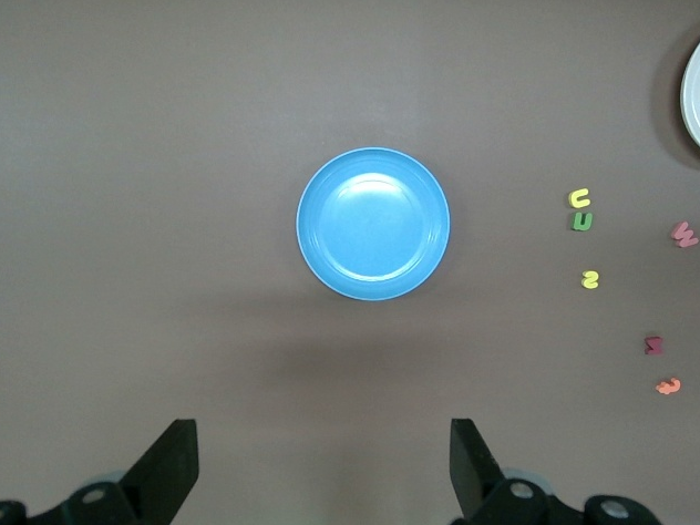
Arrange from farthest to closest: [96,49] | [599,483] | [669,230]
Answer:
1. [599,483]
2. [669,230]
3. [96,49]

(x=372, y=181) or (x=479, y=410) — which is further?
(x=479, y=410)

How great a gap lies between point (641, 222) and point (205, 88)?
0.61 metres

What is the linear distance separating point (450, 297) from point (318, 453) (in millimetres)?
299

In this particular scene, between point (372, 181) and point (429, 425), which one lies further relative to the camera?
point (429, 425)

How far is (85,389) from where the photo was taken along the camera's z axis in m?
0.61

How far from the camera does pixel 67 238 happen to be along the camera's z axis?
0.58 m

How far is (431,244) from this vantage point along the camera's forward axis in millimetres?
568

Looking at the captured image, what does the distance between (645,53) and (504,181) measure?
0.24m

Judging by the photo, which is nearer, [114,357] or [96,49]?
[96,49]

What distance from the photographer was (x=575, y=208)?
576 millimetres

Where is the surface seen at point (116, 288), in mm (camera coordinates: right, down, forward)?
(-320, 36, 587)

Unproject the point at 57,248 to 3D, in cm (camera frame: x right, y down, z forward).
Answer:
(-39.6, -1.9, 57.8)

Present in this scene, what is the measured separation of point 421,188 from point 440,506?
0.47 m

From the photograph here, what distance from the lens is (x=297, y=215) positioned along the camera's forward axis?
0.55m

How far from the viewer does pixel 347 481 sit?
0.63 metres

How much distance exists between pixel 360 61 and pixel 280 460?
56.5cm

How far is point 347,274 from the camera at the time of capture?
0.58m

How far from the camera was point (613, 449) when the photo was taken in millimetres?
629

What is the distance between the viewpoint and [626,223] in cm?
58.0

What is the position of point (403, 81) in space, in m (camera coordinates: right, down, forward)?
(0.069, -0.232, 0.550)

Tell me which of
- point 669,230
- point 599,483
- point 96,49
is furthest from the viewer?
point 599,483
